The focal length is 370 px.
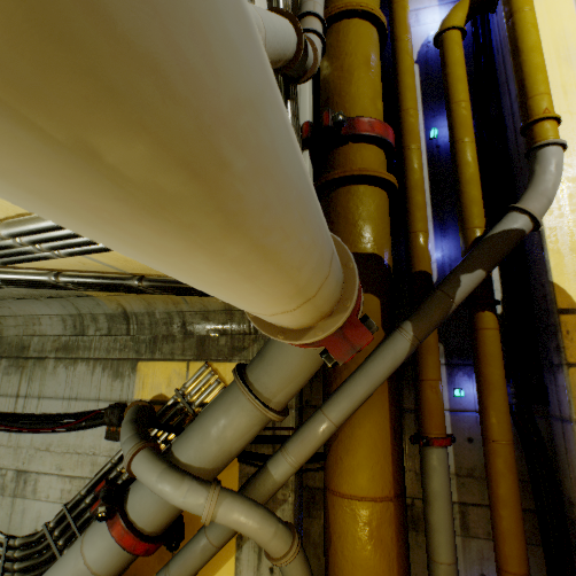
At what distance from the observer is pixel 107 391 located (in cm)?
428

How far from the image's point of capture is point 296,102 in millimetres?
3197

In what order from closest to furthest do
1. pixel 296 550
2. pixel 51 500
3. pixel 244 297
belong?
pixel 244 297 → pixel 296 550 → pixel 51 500

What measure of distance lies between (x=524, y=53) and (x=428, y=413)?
3.61m

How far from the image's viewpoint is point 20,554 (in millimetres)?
4004

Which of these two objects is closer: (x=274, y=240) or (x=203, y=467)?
(x=274, y=240)

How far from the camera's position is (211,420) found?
10.4 feet

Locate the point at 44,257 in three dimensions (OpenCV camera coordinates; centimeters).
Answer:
(-148, -19, 218)

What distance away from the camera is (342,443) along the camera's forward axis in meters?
3.36

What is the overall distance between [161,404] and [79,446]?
1115 mm

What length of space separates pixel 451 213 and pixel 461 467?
2.67 metres

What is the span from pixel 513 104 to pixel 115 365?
5393 millimetres

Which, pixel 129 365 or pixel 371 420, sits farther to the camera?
pixel 129 365

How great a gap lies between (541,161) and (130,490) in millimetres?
4706

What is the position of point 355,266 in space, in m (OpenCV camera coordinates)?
(0.34, -0.11, 1.90)

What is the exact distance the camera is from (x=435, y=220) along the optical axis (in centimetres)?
427

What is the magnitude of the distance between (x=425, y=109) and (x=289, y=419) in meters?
4.05

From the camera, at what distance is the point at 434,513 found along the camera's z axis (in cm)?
333

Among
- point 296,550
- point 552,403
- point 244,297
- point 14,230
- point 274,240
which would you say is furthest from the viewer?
point 552,403

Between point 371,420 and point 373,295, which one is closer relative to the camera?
point 371,420

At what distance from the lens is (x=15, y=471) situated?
4332 millimetres

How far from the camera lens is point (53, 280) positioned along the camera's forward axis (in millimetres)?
2942

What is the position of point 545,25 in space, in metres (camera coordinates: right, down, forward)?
(2.81, -2.87, 4.00)
